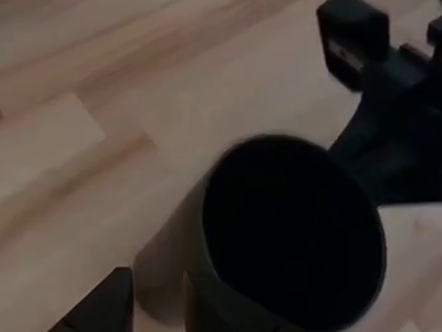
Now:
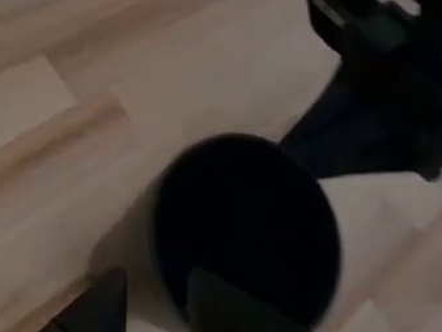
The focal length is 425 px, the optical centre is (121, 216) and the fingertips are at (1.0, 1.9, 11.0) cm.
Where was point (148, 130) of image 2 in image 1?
[177, 157]
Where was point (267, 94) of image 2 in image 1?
[292, 119]
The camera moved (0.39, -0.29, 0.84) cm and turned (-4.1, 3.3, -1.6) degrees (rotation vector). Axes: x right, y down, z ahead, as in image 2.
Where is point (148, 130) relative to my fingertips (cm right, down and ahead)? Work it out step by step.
Same point in image 1: (177, 157)
Lens distortion: small
Without the rotation = (177, 157) rotated by (4.1, -3.3, 1.6) degrees = (155, 127)
Shift in x = 155 − 148 = 7 px, too small to triangulate
Depth ≈ 29.4 cm
Right of the camera = (x − centre x) × depth / focal length = (148 − 121) × 29.4 / 425 = 1.9 cm
Down from the camera = (y − centre y) × depth / focal length = (130 − 216) × 29.4 / 425 = -5.9 cm
Offset = (right, down, depth) − fingertips = (1.9, -5.9, 29.4) − (1.0, 1.9, 11.0) = (0.9, -7.8, 18.4) cm
Between the fingers? no
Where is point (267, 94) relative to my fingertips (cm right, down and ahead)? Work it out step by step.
Same point in image 1: (292, 119)
Lens distortion: small
Without the rotation = (292, 119) rotated by (4.1, -3.3, 1.6) degrees = (270, 93)
Shift in x = 270 − 267 = 3 px, too small to triangulate
Depth ≈ 32.9 cm
Right of the camera = (x − centre x) × depth / focal length = (267 − 121) × 32.9 / 425 = 11.3 cm
Down from the camera = (y − centre y) × depth / focal length = (94 − 216) × 32.9 / 425 = -9.4 cm
Offset = (right, down, depth) − fingertips = (11.3, -9.4, 32.9) − (1.0, 1.9, 11.0) = (10.3, -11.3, 21.9) cm
Between the fingers? no
